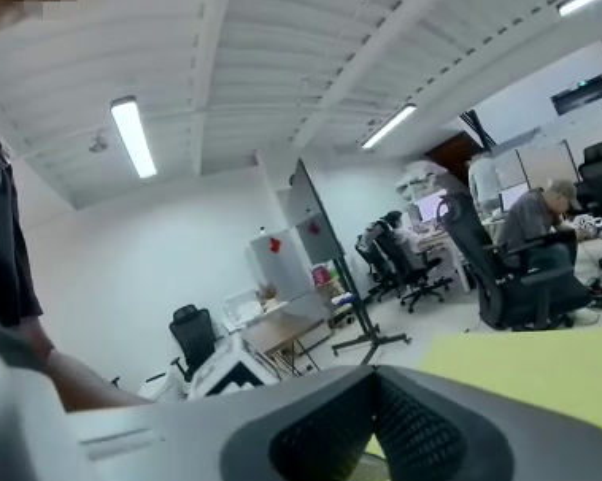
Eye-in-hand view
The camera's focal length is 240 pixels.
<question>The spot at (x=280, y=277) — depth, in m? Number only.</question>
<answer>2.884</answer>
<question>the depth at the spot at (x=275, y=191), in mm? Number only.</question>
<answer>3597</answer>
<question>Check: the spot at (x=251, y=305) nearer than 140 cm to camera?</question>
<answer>No</answer>
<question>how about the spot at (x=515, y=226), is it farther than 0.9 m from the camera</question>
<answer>Yes</answer>
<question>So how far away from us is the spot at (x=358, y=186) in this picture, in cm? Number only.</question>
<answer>409.0</answer>
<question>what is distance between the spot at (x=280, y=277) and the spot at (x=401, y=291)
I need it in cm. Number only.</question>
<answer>183.7</answer>
